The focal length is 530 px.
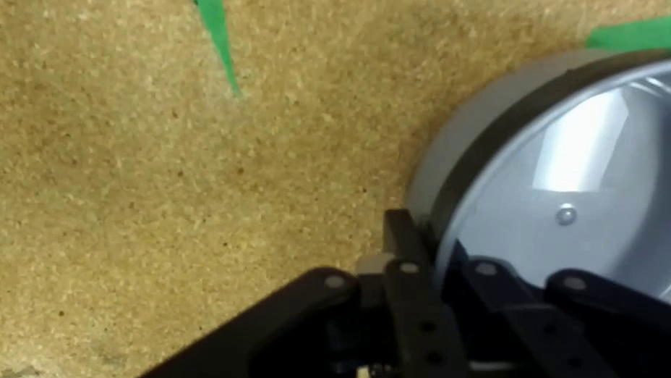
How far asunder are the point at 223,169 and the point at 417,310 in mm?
101

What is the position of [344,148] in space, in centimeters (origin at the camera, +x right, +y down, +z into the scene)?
(0.3, -1.4, 18.3)

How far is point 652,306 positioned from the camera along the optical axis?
0.376 ft

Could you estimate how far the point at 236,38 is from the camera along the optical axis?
168 millimetres

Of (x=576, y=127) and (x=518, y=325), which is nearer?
(x=518, y=325)

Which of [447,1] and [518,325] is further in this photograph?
[447,1]

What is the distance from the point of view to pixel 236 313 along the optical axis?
203 millimetres

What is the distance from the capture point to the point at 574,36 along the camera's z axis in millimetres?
176

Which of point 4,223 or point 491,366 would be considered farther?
point 4,223

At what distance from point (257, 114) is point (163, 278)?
0.235 feet

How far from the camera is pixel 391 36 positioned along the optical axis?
0.171 m

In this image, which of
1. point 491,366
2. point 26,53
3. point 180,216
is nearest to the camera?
point 491,366

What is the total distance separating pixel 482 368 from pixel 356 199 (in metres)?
0.099

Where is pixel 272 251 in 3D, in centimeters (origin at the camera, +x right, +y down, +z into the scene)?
(-2.3, 2.3, 19.5)

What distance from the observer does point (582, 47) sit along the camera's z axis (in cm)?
17.7

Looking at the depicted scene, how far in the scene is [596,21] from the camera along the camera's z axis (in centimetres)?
17.5

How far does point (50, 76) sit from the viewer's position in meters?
0.167

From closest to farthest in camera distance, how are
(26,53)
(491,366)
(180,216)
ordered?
(491,366) < (26,53) < (180,216)

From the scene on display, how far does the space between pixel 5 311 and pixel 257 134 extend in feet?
0.380

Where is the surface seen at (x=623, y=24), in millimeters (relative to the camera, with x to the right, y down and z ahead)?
(95, -54, 176)

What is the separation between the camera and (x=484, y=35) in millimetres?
174

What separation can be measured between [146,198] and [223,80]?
0.050m
